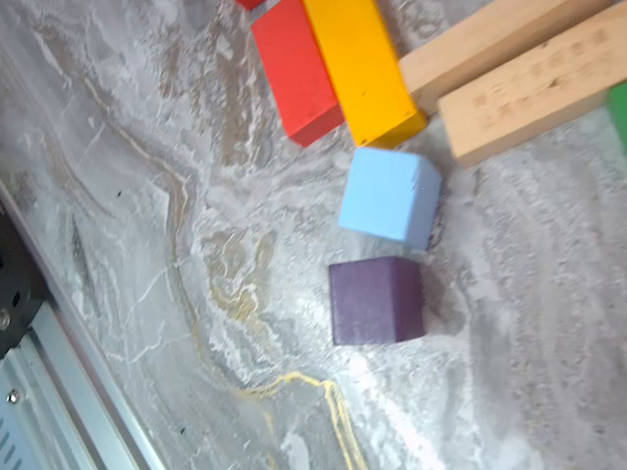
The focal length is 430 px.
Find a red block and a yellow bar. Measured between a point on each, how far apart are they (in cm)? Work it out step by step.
Red block: at (284, 37), depth ≈ 20.1 cm
Yellow bar: at (384, 118), depth ≈ 17.9 cm
Offset in the image plane ≈ 6.5 cm
Depth offset = 20.1 - 17.9 = 2.2 cm
Total distance = √(offset in the image plane² + depth offset²) = √(6.5² + 2.2²) = 6.9 cm
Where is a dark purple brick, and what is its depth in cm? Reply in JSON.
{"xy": [372, 286], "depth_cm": 16.1}
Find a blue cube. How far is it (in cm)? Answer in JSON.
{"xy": [393, 189], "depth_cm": 16.0}
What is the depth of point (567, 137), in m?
0.16
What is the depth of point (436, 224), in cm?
18.3
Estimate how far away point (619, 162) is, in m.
0.16
